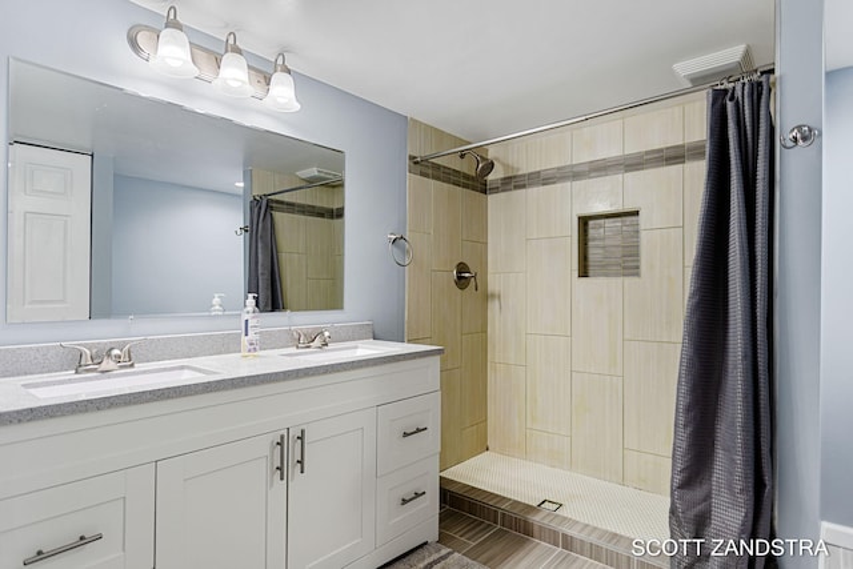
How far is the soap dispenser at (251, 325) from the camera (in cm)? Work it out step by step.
Edges: (251, 293), (250, 356)
Actual span ≈ 26.3 cm
Apparent span = sqrt((251 - 250)^2 + (356 - 293)^2) = 63 px
Focal length ≈ 470 px
Distance = focal length * actual span / apparent span = 470 * 26.3 / 63 = 196.2 cm
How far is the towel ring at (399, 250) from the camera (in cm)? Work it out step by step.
Edges: (395, 233), (405, 267)
Actual span ≈ 21.1 cm
Apparent span = sqrt((405 - 395)^2 + (267 - 233)^2) = 35 px
Distance = focal length * actual span / apparent span = 470 * 21.1 / 35 = 283.3 cm
